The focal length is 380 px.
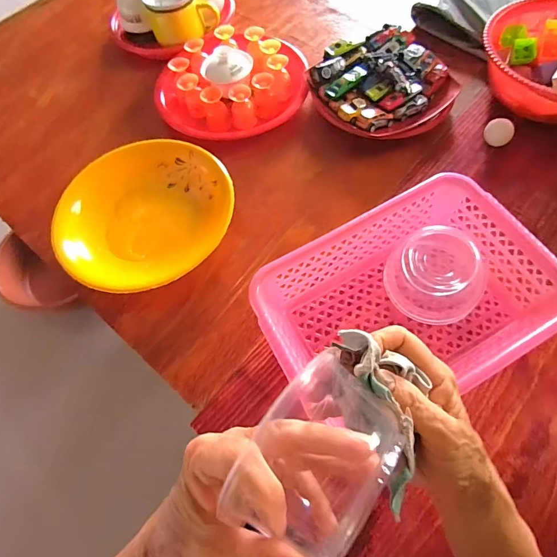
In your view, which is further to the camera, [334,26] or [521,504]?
[334,26]

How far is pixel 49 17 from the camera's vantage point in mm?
813

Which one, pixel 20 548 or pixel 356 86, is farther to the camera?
pixel 20 548

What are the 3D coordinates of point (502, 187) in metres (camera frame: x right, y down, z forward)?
(0.325, -0.131, 0.529)

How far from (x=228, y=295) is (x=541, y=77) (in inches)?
22.00

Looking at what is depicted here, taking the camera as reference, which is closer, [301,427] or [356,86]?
[301,427]

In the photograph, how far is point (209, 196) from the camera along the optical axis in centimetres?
55.3

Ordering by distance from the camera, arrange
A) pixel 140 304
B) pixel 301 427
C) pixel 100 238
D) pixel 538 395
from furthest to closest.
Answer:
1. pixel 100 238
2. pixel 140 304
3. pixel 538 395
4. pixel 301 427

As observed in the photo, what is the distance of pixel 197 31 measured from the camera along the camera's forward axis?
2.307 feet

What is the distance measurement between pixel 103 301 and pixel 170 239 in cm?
11.9

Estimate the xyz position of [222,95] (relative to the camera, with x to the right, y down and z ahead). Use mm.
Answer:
(-84, -279, 578)

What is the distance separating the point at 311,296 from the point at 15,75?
73.3 centimetres

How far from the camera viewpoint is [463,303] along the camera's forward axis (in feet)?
1.47

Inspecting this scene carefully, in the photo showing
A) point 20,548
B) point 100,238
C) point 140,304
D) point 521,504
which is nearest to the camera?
point 521,504

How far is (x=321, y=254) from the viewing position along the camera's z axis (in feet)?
1.46

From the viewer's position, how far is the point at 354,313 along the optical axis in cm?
47.0

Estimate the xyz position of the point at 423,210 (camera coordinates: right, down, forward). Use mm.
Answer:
(187, -88, 478)

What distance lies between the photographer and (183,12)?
67.9 cm

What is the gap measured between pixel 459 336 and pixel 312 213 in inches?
10.20

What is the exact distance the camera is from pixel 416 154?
1.865 ft

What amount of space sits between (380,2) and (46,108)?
67.8cm

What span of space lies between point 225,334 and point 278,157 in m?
0.30

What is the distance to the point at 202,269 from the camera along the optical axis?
521 millimetres
